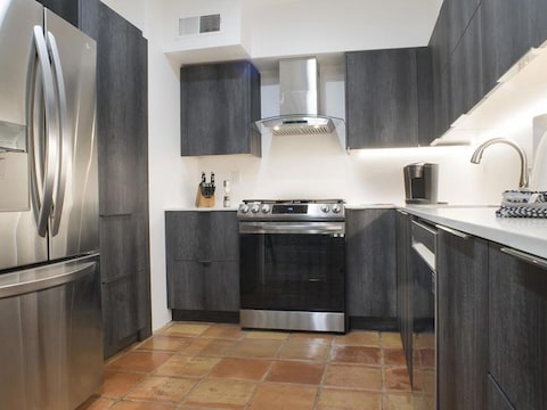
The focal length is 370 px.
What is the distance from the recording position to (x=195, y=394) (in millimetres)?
1949

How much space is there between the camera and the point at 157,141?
2969mm

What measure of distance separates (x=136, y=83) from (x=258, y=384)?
2.09 m

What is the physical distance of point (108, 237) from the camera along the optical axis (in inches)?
92.0

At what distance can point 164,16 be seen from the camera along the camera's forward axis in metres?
3.12

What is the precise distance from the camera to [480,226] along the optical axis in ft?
2.42

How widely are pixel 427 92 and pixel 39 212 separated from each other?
106 inches

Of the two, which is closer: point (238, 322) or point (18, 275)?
point (18, 275)

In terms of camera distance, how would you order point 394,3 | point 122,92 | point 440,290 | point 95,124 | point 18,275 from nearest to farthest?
point 440,290
point 18,275
point 95,124
point 122,92
point 394,3

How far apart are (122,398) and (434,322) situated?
1.60 metres

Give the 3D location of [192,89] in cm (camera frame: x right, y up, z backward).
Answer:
(-71, 102, -334)

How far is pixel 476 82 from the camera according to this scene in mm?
1592

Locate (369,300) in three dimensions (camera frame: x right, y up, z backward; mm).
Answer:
(725, -715, -2778)

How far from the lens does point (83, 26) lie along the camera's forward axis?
2.14 meters

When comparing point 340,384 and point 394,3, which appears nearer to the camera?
point 340,384

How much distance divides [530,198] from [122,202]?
7.33 feet

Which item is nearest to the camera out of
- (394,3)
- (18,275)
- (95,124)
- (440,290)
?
(440,290)

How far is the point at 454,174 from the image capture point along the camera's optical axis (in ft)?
10.2

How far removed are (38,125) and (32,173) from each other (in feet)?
0.64

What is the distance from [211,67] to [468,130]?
216 cm

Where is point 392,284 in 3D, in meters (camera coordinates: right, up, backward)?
(0.89, -0.59, -2.74)

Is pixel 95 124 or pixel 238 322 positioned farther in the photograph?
pixel 238 322

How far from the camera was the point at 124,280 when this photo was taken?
8.15 feet
